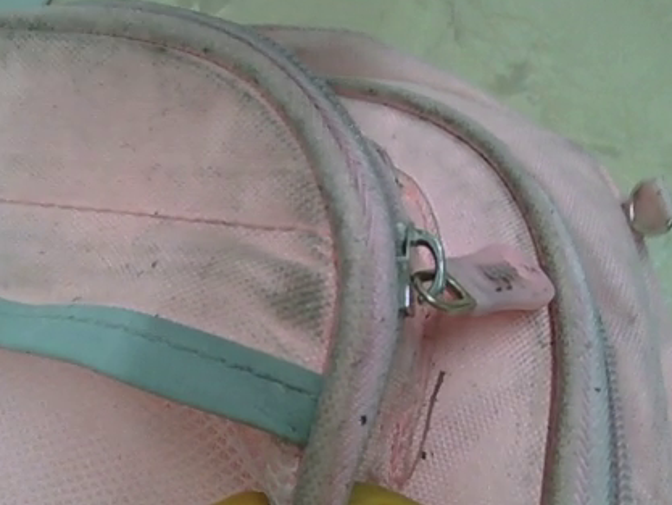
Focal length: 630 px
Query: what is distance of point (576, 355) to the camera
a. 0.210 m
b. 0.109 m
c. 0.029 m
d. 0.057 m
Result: b
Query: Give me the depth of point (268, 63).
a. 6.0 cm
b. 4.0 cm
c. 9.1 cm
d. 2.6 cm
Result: c
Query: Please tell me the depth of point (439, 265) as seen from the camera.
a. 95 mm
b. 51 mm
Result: a
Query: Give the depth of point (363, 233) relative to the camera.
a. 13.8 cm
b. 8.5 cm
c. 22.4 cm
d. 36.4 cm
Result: b
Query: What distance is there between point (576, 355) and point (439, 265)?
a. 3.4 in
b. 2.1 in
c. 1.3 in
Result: c
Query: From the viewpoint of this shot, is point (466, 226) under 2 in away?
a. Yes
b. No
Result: b
